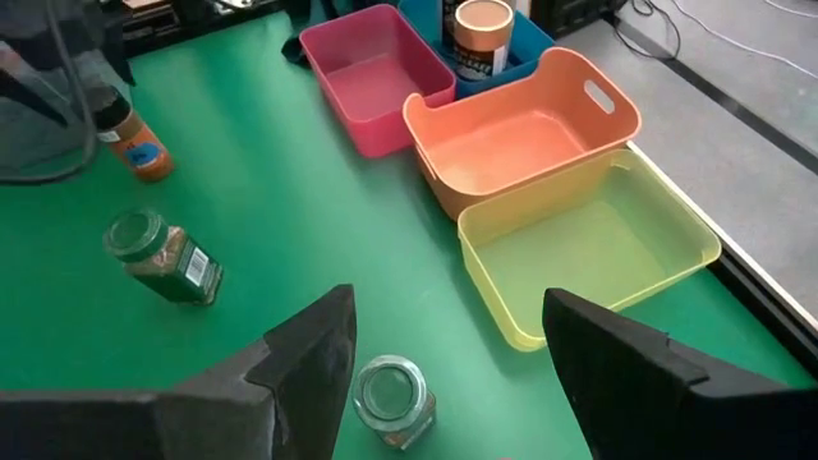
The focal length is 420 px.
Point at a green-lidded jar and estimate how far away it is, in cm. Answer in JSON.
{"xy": [162, 257], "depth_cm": 33.0}
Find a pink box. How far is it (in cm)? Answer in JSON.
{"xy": [376, 64], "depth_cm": 57.0}
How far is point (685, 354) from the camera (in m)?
0.070
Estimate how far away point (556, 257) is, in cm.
39.9
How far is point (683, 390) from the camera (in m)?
0.061
